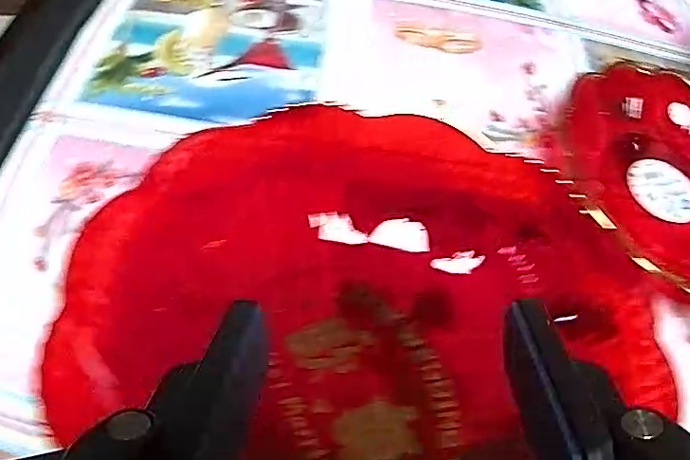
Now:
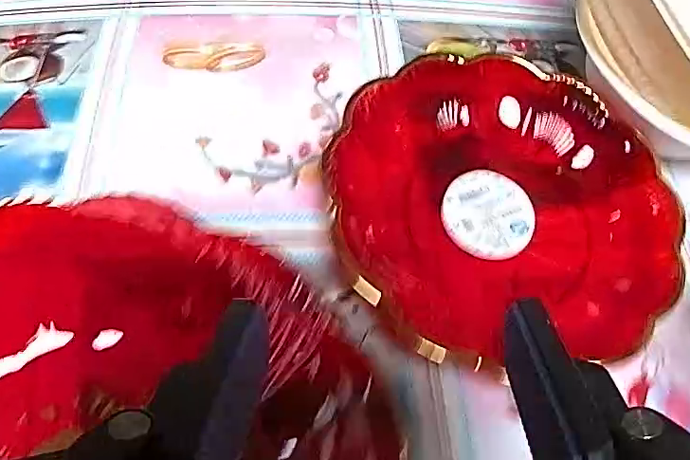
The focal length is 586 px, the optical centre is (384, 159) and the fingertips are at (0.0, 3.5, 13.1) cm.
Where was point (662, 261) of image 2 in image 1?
out of view
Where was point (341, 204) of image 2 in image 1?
[565, 164]
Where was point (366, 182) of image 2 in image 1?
[582, 151]
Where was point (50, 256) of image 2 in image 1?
[354, 154]
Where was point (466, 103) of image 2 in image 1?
[647, 105]
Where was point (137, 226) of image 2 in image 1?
[440, 140]
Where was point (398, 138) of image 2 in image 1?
[602, 123]
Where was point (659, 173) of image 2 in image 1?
out of view
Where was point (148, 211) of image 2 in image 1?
[447, 131]
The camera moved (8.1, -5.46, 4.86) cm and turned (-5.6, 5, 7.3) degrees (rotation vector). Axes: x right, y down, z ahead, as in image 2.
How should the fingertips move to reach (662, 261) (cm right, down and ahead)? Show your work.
In image 1: out of view, so can't triangulate
Depth by eye ≈ 23.6 cm
Right of the camera ≈ 12.4 cm
Down from the camera ≈ 4.5 cm
Offset = (right, down, depth) - fingertips = (12.4, 4.5, 23.6) - (0.0, 3.5, 13.1) = (12.4, 1.0, 10.5) cm
If I closed now, would that point be between the fingertips? no
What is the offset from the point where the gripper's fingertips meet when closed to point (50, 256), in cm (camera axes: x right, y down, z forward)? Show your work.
In image 1: (354, 154)
Lens distortion: too large to triangulate
Depth by eye ≈ 18.2 cm
Right of the camera ≈ -11.9 cm
Down from the camera ≈ 3.4 cm
Offset = (right, down, depth) - fingertips = (-11.9, 3.4, 18.2) - (0.0, 3.5, 13.1) = (-11.9, -0.1, 5.1) cm
If I closed now, would that point be between the fingertips? no
